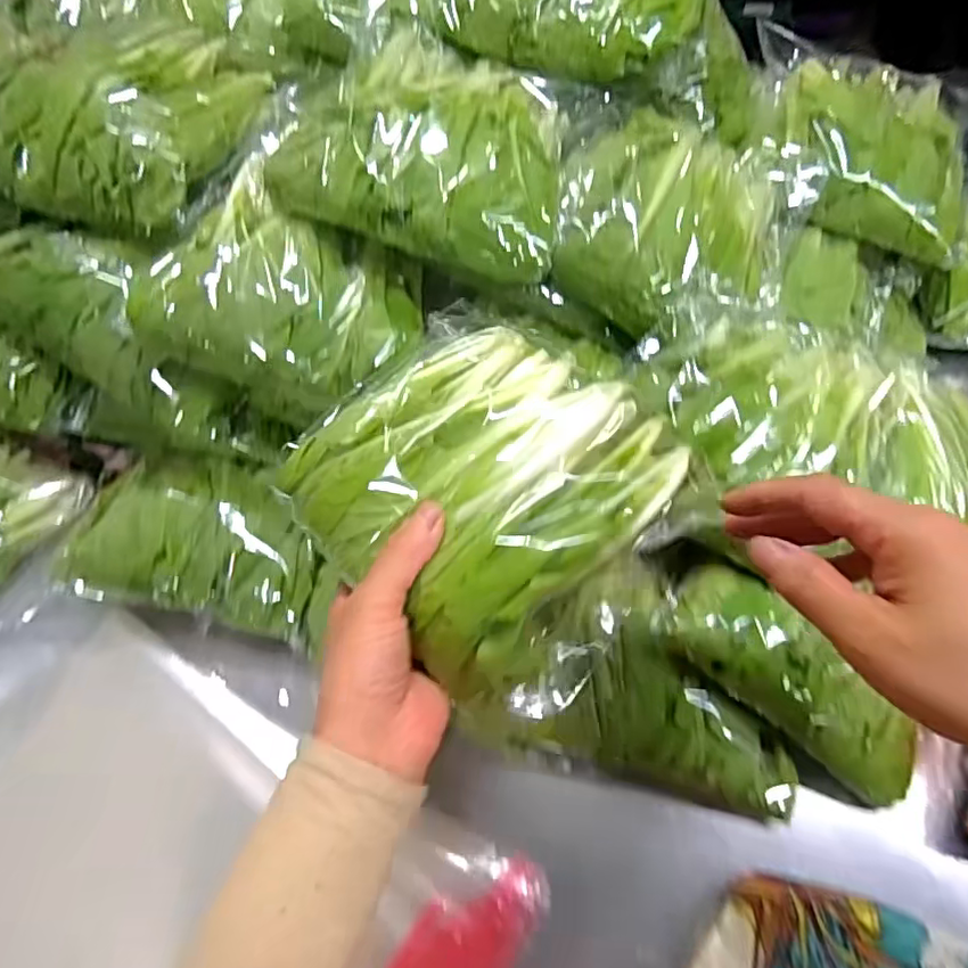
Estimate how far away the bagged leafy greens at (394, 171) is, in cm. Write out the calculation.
Endpoints: (265, 160), (550, 261)
Physical span ≈ 21.4 cm
Span in pixels = √((550 − 265)² + (261 − 160)²) = 302 px
Focal length ≈ 670 px
Distance = focal length × physical span ÷ span in pixels = 670 × 21.4 ÷ 302 = 47.5 cm
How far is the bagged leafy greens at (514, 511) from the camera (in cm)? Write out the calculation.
Endpoints: (344, 402), (582, 665)
Physical span ≈ 18.7 cm
Span in pixels = √((582 − 344)² + (665 − 402)²) = 355 px
Distance = focal length × physical span ÷ span in pixels = 670 × 18.7 ÷ 355 = 35.3 cm
